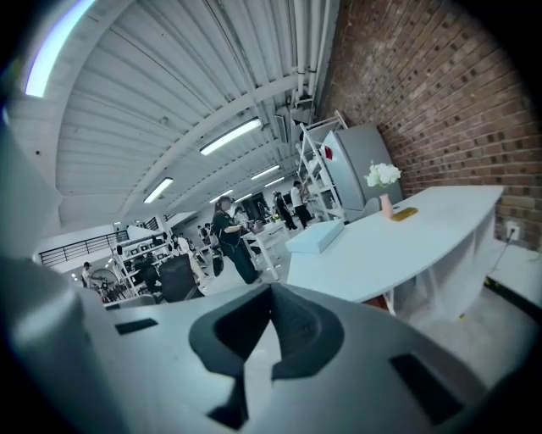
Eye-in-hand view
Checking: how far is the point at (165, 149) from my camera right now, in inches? Maybe 72.9 in.
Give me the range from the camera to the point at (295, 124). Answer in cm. Its depth is about 209.3 cm.
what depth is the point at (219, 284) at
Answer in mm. Maybe 2477 mm.
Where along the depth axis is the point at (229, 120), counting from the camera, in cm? Around 199.3 cm.
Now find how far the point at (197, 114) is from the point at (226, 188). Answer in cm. 282.0 cm or so.
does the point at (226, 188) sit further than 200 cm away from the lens yes
